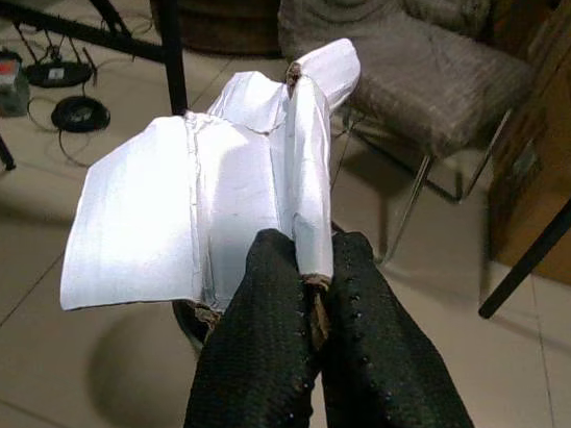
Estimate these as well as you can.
**Question:** How much distance separates the camera from the surface at (385, 235)?
**Answer:** 104.2 centimeters

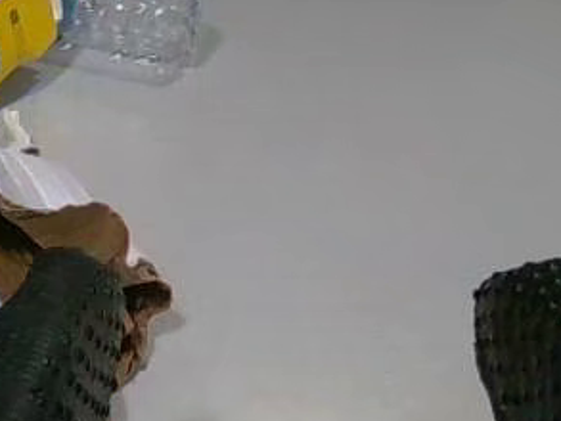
**Question:** How much distance separates the camera from the surface at (234, 199)?
**Answer:** 27.3 centimeters

